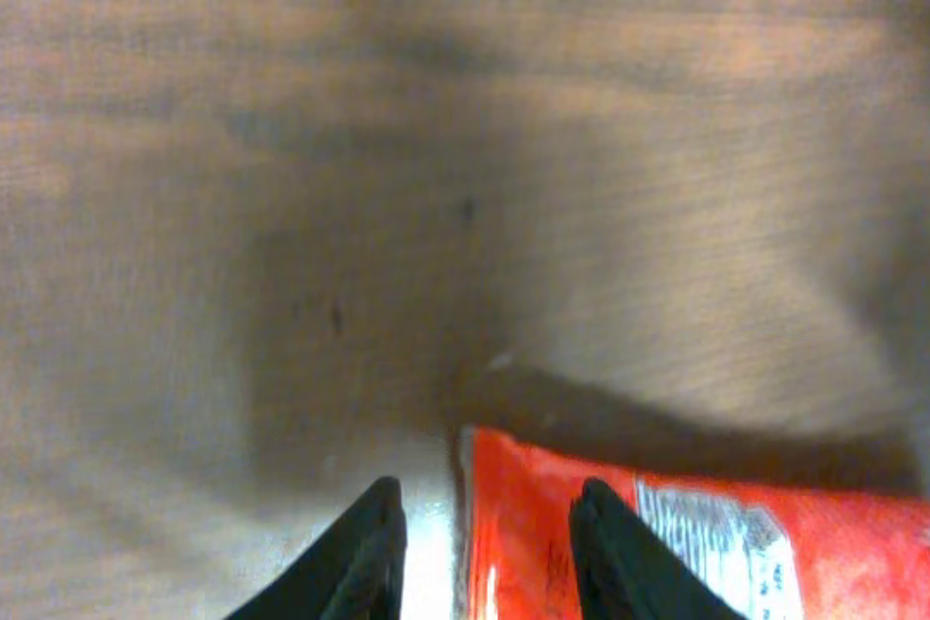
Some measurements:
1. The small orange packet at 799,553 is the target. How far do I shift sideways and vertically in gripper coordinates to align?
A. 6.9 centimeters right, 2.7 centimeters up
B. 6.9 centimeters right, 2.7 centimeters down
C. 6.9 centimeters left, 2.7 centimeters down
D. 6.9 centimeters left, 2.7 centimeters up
B
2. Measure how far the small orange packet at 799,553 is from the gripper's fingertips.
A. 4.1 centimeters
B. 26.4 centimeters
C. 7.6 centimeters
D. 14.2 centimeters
C
